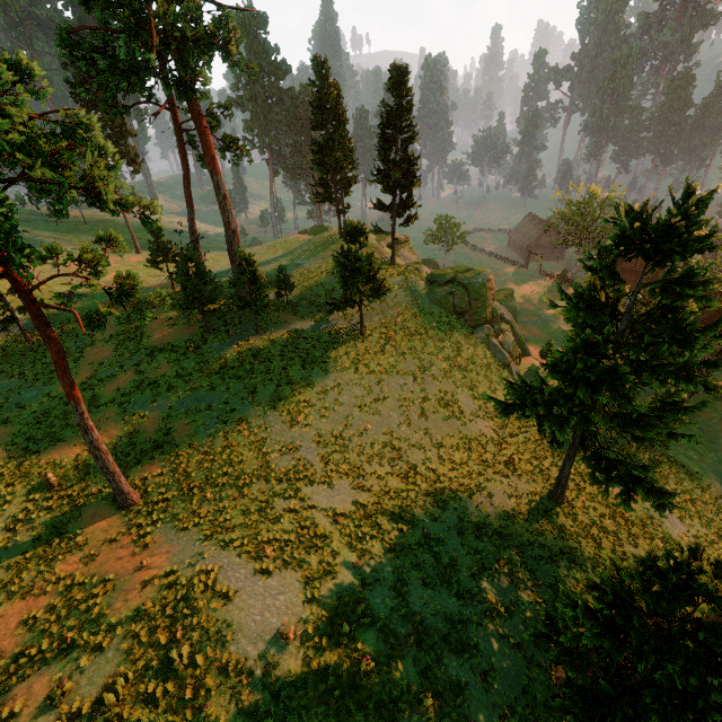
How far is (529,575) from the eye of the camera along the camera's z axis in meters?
16.1

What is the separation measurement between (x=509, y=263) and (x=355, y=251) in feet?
198

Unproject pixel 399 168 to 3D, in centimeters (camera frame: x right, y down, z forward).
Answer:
(349, -1723, 3234)

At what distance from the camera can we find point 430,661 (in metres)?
11.0

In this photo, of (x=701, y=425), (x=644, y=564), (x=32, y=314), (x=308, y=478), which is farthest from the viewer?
(x=701, y=425)

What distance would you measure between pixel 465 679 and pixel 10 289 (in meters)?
36.3

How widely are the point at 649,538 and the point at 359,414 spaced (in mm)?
17906

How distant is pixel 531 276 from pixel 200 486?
67.4 m

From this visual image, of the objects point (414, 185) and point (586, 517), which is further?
point (414, 185)

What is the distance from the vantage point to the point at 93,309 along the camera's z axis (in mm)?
32219

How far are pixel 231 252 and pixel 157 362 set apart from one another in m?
10.3

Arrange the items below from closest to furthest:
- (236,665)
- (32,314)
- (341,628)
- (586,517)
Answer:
(236,665) < (341,628) < (32,314) < (586,517)

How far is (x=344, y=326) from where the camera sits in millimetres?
29359

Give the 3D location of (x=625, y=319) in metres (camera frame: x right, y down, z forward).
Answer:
(11.27, -1.75, 15.38)

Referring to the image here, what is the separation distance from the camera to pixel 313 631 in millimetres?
11070

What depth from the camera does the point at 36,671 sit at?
9.93 meters

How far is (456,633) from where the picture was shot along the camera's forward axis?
40.8ft

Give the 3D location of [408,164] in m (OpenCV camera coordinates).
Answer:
(4.38, -18.00, 33.00)

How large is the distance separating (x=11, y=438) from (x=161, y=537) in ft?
42.6

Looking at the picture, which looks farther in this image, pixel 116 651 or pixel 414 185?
pixel 414 185

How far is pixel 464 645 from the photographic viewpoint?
1205 cm

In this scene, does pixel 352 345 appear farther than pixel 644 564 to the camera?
Yes

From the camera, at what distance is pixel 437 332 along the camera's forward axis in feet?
101
